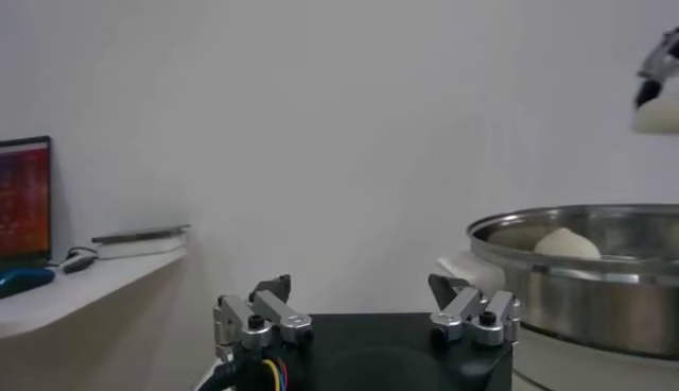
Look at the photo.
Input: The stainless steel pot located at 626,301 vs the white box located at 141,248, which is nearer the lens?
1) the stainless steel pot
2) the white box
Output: 1
